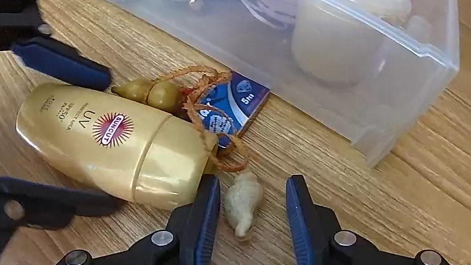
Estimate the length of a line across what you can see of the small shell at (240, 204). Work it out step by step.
Physical size ≈ 2.6 cm
Edge pixels: (231, 226), (253, 173)
Size in pixels = √((253 - 231)² + (226 - 173)²) = 57 px
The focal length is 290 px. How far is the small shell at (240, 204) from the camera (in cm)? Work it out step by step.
Distance = focal length · physical size / size in pixels = 290 · 2.6 / 57 = 13.2 cm
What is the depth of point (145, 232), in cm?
11.3
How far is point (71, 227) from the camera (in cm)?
10.7
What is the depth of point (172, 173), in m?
0.106
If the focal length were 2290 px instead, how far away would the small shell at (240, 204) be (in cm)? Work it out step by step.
Distance = focal length · physical size / size in pixels = 2290 · 2.6 / 57 = 104.5 cm
